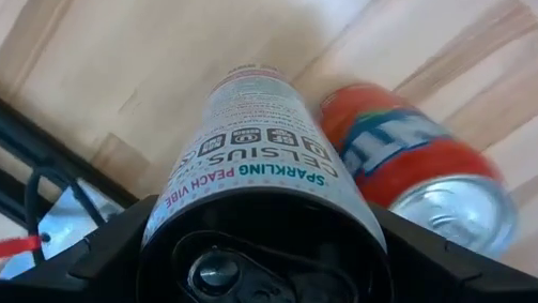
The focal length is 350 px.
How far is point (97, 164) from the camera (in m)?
0.273
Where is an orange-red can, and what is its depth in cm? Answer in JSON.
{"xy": [412, 168], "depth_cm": 13.8}
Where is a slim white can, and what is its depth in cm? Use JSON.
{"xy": [263, 157], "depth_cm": 7.6}
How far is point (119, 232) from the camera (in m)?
0.078
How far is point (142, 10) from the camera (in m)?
0.224
